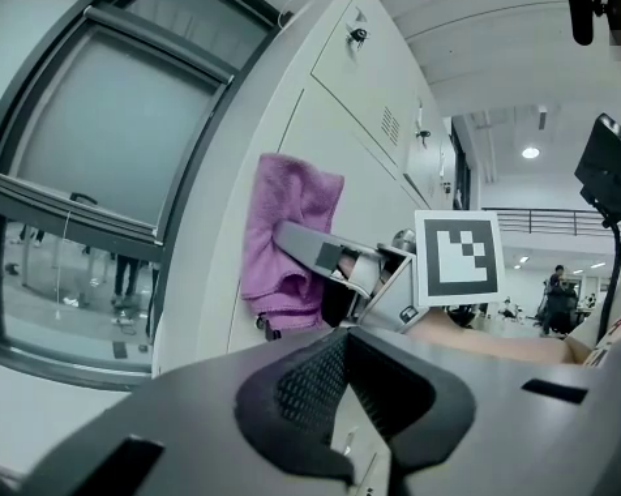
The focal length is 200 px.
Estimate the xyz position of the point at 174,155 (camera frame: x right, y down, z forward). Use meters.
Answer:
(-0.595, -0.375, 0.732)

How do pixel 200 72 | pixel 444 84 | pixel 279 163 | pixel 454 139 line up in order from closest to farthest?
pixel 279 163 → pixel 200 72 → pixel 444 84 → pixel 454 139

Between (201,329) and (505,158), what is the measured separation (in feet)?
22.651

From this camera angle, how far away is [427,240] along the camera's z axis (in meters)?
0.113

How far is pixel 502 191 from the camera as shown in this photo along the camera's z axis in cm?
400.4

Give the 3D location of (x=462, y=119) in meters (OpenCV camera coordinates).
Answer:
(3.091, -2.705, 2.856)

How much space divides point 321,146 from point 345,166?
0.051 m

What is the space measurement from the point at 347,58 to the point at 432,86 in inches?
69.68

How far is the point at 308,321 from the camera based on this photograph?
0.625ft

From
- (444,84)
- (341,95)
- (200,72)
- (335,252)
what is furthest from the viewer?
(444,84)

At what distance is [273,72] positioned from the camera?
231mm

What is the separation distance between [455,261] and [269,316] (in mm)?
165

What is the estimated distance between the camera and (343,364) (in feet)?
0.327

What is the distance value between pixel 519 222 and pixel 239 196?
6882 mm

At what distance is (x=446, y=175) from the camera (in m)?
0.670

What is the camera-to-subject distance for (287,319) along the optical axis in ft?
0.617

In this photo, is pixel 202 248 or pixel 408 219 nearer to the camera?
pixel 202 248

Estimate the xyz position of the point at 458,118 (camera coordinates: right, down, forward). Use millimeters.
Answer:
(3004, -2729, 2879)

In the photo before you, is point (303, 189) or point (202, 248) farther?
point (202, 248)

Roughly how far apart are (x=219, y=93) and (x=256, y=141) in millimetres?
899

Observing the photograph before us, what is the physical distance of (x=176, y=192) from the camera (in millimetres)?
729

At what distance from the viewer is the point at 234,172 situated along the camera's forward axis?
190 mm

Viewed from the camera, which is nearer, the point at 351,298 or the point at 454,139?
the point at 351,298
